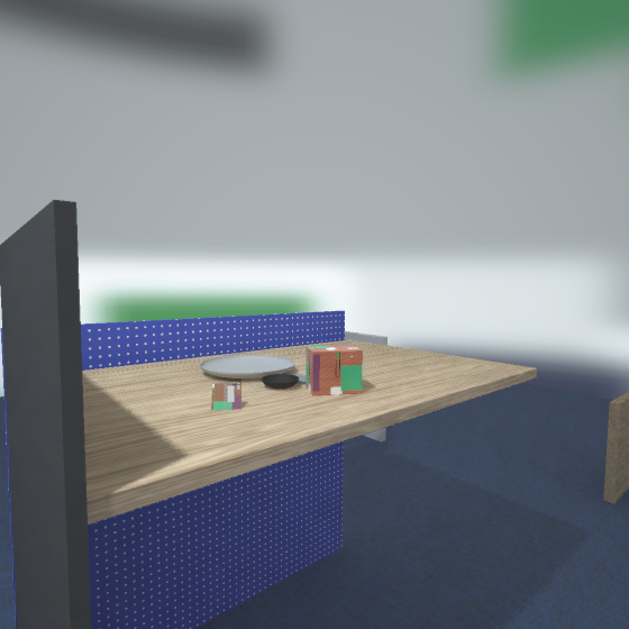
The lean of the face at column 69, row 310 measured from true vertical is 0 degrees.
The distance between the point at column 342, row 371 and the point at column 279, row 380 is 0.18 meters.
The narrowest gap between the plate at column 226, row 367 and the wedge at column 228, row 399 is 0.17 meters.
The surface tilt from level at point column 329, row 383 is 90 degrees.
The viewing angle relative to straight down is 86 degrees.
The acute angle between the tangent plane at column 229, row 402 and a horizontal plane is 56 degrees.
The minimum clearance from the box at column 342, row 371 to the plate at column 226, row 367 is 0.10 meters.
